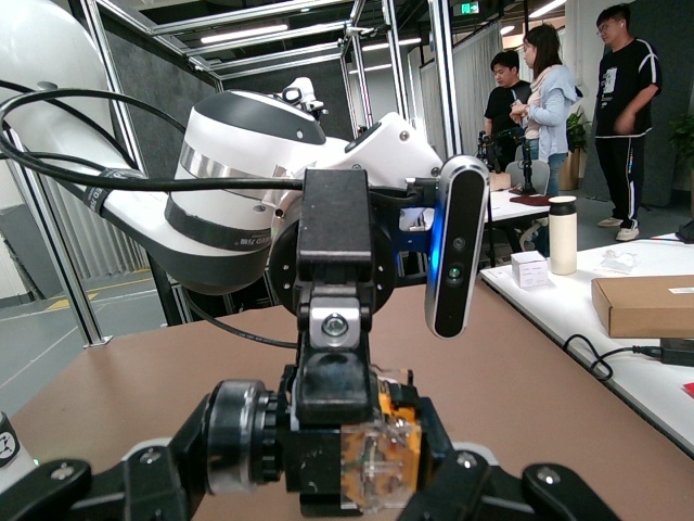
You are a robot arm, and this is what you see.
Distance (the spot at pixel (341, 382), the spot at pixel (218, 239)) (centimeters) ... 19.7
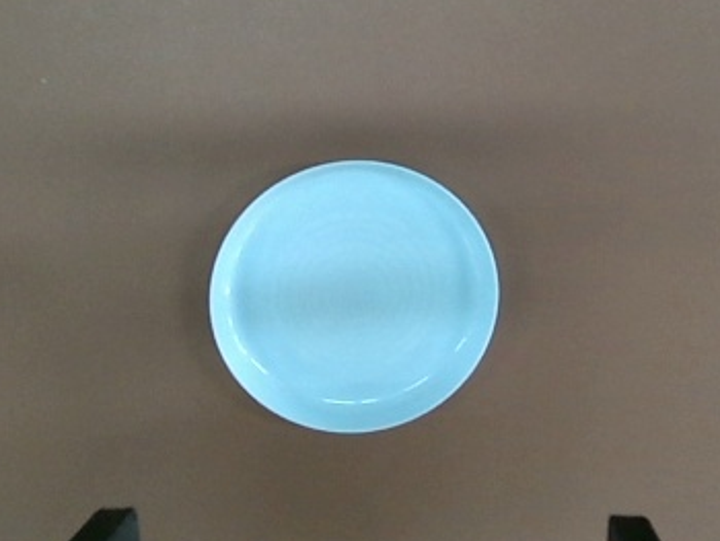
Distance (the spot at pixel (321, 342), the spot at pixel (93, 247)) (centimeters) ... 15.5
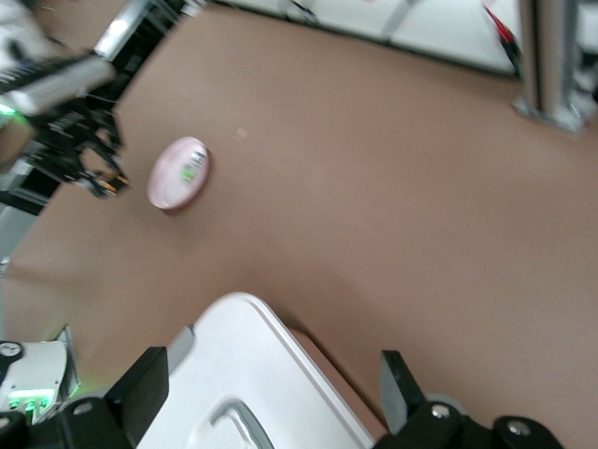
Distance (the spot at pixel (63, 117), the spot at pixel (306, 160)) (centimeters) ... 37.7
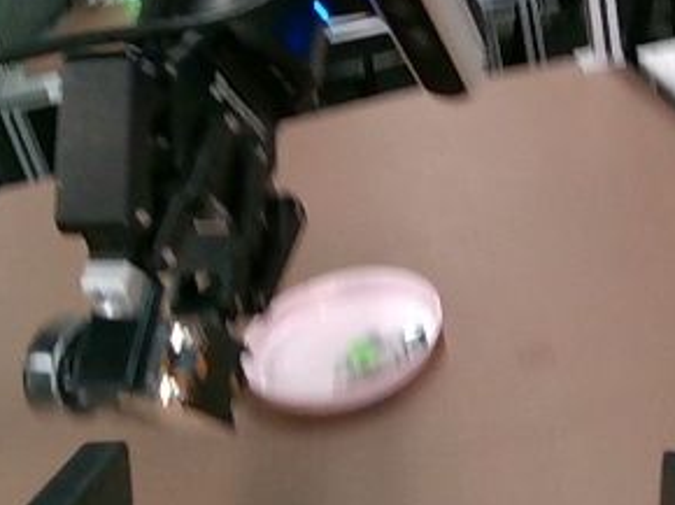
Distance (the spot at pixel (515, 178), the spot at pixel (485, 443)) (centimeters) ... 43.5
